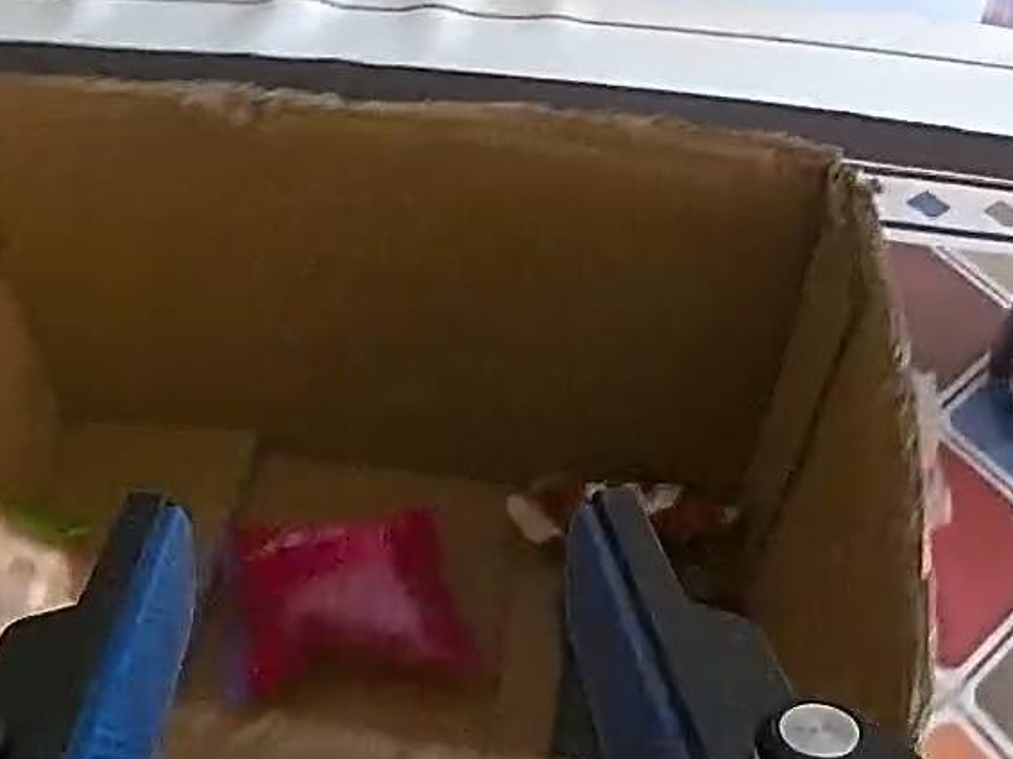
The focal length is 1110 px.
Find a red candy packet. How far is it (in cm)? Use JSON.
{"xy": [358, 595], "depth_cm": 29.0}
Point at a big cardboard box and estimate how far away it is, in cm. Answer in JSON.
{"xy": [70, 294], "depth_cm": 31.9}
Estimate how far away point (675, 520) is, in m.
0.293
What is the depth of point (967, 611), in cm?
29.5
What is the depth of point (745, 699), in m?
0.080
